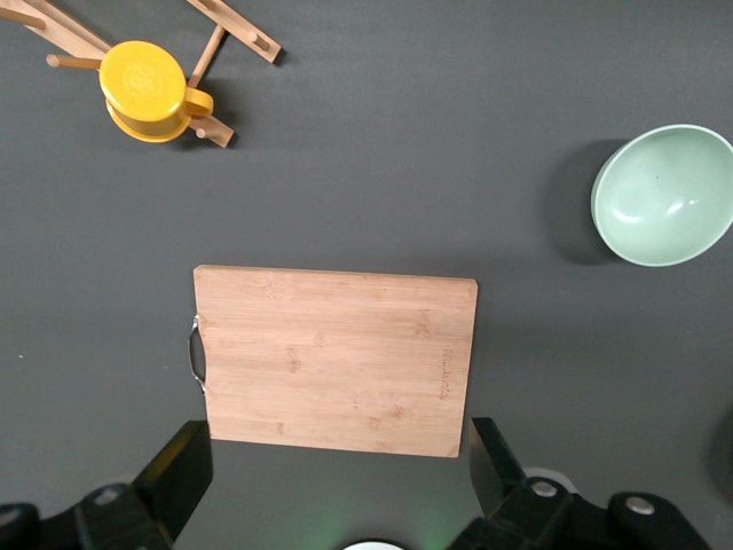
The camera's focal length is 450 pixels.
### Looking at the wooden cutting board, how wide is it in cm? Answer in JSON.
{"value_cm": 32.4}

### What depth does the camera see the wooden cutting board at in cm? Answer in JSON.
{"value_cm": 54.2}

